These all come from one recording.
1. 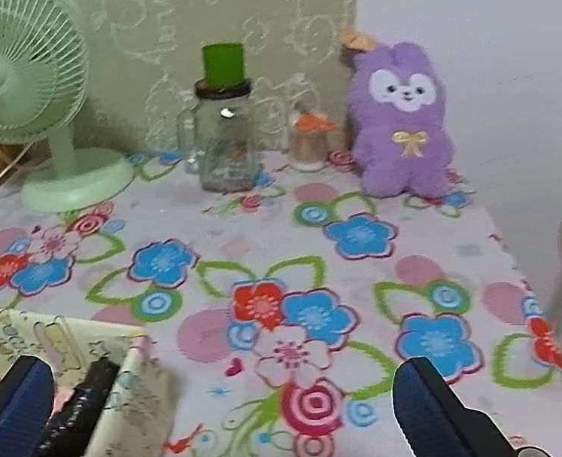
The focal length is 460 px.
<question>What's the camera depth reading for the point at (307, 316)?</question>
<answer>41.1 cm.</answer>
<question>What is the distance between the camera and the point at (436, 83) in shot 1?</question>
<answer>59.2 cm.</answer>
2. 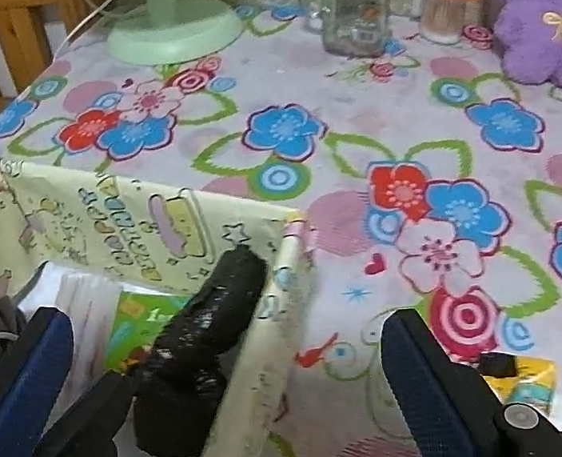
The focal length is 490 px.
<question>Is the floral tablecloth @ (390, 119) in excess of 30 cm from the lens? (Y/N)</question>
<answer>Y.</answer>
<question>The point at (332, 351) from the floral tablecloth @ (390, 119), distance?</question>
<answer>24.4 cm.</answer>
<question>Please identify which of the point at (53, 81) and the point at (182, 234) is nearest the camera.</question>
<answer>The point at (182, 234).</answer>
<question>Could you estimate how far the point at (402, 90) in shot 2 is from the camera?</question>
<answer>47.8 cm.</answer>
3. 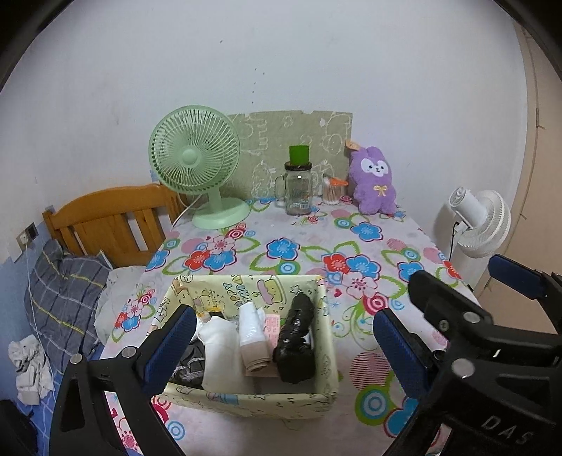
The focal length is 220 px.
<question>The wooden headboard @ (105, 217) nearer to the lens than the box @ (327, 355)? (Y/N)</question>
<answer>N.</answer>
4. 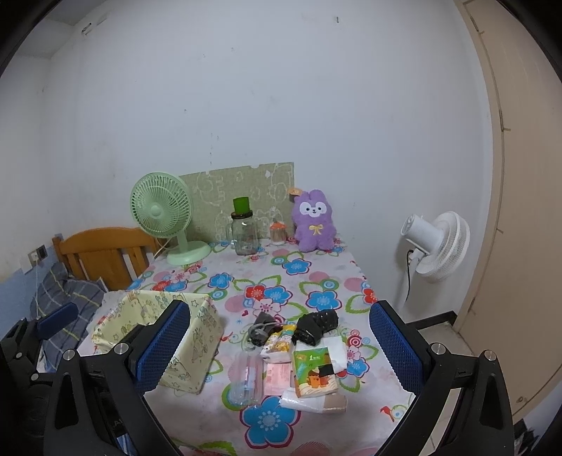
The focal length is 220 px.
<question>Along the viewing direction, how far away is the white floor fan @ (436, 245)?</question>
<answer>63.5 cm.</answer>
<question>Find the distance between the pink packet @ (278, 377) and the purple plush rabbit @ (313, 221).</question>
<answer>50.2 cm.</answer>
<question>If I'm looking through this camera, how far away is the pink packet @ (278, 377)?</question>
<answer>28.6 cm.</answer>
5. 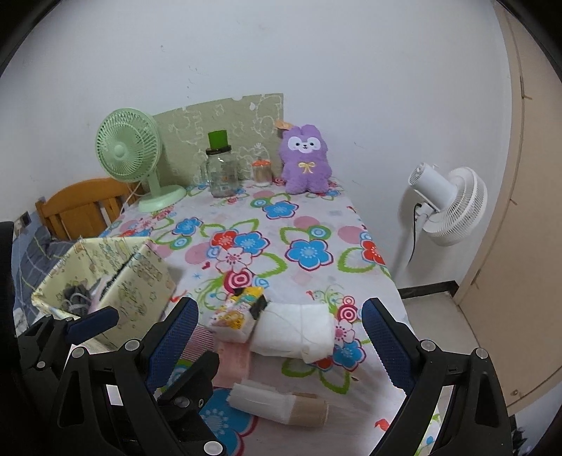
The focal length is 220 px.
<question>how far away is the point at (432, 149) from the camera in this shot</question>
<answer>60.4 cm.</answer>
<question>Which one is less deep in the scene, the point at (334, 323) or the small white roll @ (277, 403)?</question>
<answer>The small white roll @ (277, 403).</answer>
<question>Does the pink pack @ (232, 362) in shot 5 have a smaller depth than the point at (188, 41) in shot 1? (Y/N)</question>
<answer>Y.</answer>
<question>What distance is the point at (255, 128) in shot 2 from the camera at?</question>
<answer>43.8 cm.</answer>
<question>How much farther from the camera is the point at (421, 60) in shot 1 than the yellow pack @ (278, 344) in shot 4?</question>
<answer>28.4 cm.</answer>
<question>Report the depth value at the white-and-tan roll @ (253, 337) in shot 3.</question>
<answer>21.8 cm.</answer>
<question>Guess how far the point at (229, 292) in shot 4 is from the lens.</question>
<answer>52.5 cm.</answer>
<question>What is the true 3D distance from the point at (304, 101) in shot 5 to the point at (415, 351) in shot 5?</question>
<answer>67.8 cm.</answer>
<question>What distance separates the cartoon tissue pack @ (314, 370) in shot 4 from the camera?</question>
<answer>25.6 cm.</answer>
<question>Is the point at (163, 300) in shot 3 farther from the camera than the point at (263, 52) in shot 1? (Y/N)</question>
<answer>N.</answer>
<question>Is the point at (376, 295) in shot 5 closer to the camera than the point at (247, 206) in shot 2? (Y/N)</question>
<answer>N.</answer>
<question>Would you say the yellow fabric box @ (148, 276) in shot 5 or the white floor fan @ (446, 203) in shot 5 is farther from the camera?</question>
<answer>The white floor fan.</answer>
